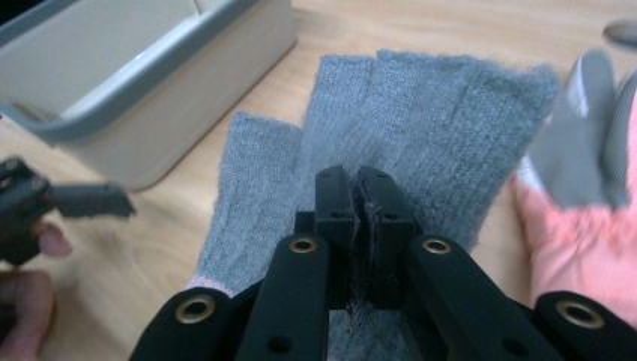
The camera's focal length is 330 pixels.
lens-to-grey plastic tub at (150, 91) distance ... 23.0cm
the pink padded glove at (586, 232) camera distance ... 16.8cm
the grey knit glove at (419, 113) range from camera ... 12.2cm
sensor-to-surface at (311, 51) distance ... 35.6cm
